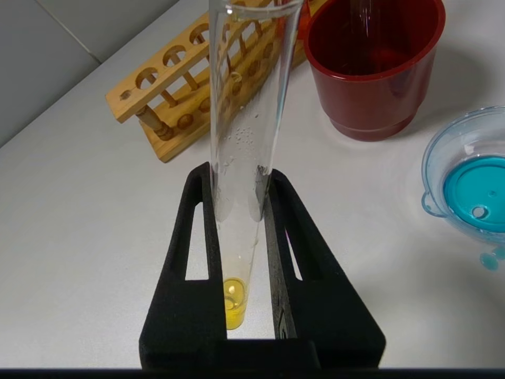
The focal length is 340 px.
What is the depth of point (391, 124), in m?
0.25
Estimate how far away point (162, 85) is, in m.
0.28
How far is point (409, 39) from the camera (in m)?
0.25
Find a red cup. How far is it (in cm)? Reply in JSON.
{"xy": [367, 91], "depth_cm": 21.3}
